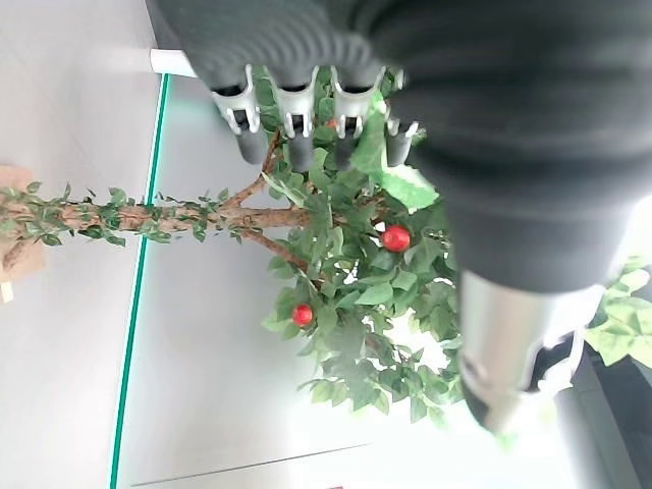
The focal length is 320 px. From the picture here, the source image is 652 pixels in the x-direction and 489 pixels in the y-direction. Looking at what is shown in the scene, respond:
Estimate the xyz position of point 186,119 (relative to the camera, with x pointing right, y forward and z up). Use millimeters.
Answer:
(-565, 1245, 562)

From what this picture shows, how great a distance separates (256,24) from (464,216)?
6.1 cm

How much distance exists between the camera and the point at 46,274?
61.2cm

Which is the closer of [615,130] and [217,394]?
[615,130]

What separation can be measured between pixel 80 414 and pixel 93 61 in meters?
0.85

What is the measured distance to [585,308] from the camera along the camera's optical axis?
0.07m

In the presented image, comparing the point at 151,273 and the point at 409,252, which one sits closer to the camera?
the point at 409,252

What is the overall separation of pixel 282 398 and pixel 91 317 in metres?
0.52

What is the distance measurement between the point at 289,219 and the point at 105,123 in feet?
2.25

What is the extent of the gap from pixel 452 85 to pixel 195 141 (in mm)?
1350

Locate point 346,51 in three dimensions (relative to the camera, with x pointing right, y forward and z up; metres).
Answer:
(0.003, 0.073, 0.049)

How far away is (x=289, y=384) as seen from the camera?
92.0cm

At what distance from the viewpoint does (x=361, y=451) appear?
0.89m

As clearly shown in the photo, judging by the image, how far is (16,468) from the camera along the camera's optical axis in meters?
0.51

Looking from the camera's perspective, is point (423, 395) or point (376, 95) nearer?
point (376, 95)

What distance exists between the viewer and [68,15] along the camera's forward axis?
0.70 metres

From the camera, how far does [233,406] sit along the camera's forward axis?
879 millimetres

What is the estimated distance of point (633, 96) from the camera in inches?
1.79

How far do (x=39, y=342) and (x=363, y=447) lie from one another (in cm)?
78.5

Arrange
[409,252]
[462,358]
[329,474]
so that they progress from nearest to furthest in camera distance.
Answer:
[462,358] → [409,252] → [329,474]

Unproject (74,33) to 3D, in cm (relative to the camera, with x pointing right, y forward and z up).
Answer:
(-58.8, 72.3, 52.9)

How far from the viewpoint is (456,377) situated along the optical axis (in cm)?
53.2

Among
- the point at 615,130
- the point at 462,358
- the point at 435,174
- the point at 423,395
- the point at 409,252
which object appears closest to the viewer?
the point at 615,130
